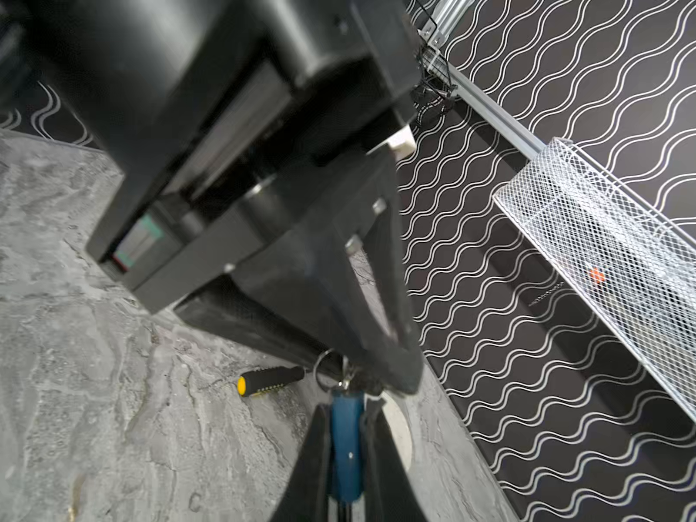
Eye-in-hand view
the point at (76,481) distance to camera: 24.0 centimetres
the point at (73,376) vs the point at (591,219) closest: The point at (73,376)
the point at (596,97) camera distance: 47.6 centimetres
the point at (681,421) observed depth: 40.9 centimetres
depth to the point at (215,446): 31.0 centimetres
